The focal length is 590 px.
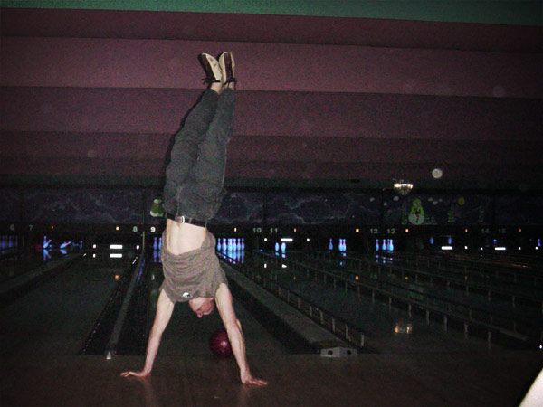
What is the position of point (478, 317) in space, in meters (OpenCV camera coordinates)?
(2.73, 1.50, 7.78)

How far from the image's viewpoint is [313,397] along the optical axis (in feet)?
11.2

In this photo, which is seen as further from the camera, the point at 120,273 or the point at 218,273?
the point at 120,273

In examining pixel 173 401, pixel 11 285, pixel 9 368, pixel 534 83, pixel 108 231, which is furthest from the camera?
pixel 108 231

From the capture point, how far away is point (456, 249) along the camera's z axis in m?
18.8

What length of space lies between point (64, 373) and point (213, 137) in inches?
76.2

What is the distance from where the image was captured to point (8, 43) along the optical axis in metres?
6.20

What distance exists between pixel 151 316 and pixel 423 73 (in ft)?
15.0

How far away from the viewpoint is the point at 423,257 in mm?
16453

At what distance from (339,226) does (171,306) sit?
14.0 m

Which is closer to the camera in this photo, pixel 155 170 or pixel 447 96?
pixel 447 96

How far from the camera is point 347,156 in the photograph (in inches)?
434

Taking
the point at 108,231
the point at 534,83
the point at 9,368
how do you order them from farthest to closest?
1. the point at 108,231
2. the point at 534,83
3. the point at 9,368

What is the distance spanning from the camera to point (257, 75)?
6504 mm

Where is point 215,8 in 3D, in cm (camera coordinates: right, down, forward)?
(-48, -167, 504)

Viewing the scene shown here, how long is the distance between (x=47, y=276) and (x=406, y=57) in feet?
26.5

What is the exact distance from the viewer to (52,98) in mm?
7418

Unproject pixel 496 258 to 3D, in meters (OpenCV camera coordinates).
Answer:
(6.01, 1.46, 15.77)

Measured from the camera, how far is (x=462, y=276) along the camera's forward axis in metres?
12.2

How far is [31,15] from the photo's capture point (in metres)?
5.22

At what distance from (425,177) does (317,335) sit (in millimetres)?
9139

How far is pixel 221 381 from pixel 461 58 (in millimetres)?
4748

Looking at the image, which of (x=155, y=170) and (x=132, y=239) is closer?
(x=155, y=170)
